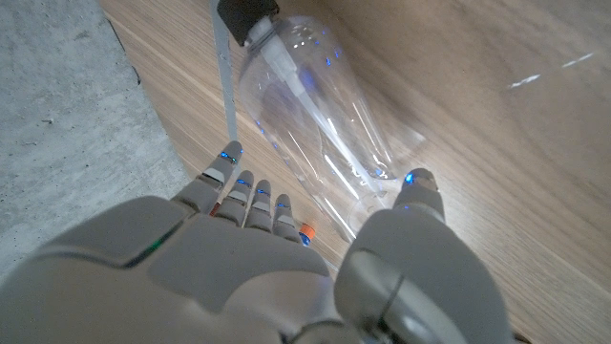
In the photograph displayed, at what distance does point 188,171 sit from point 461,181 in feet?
2.278

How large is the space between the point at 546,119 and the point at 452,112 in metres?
0.039

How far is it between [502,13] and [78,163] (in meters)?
0.568

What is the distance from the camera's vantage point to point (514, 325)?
0.781 ft

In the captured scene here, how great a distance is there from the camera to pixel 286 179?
0.314 m

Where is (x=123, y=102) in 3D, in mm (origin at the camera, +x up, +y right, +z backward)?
(125, -324, -386)

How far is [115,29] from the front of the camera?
300mm

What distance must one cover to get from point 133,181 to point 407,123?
2.008 feet

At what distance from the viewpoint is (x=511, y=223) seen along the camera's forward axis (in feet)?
0.510

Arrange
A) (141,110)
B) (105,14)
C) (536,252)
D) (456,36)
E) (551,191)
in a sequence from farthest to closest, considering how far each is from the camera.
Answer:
(141,110), (105,14), (536,252), (551,191), (456,36)

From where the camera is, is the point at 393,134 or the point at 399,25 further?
the point at 393,134

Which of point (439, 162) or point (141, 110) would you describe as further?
point (141, 110)

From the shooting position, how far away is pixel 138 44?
29.2cm

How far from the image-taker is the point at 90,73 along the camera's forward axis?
318mm

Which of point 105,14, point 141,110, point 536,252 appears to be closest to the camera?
point 536,252

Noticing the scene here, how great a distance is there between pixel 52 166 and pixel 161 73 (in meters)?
0.243

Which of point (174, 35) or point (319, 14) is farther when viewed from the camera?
point (174, 35)

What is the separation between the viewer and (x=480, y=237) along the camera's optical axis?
0.181 m

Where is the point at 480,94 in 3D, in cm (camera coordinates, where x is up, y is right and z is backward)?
(4.1, 9.7, -11.4)

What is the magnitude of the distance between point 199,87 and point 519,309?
42.9cm

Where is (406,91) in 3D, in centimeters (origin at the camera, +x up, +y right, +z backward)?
(5.0, 6.7, -13.5)

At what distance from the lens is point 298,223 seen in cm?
41.4

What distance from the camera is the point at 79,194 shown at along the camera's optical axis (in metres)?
0.416
